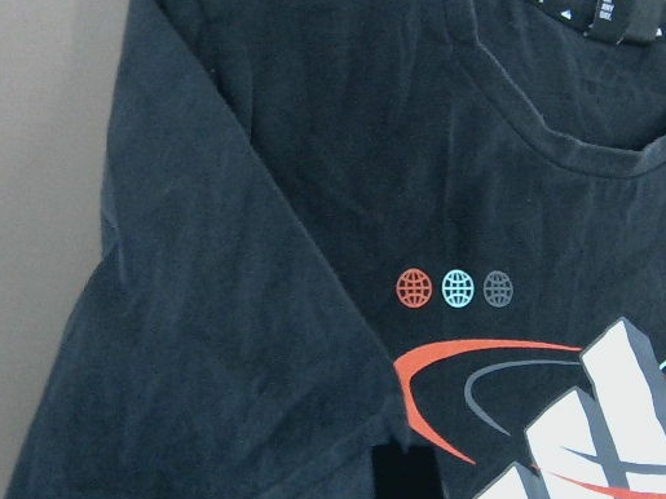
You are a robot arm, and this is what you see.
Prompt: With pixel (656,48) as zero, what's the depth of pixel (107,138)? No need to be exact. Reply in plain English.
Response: Looks like -101 millimeters.

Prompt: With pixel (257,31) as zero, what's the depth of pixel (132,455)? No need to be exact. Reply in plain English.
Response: Looks like -67 millimeters.

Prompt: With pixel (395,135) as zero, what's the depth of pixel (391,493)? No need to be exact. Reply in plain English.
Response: Looks like -151 millimeters.

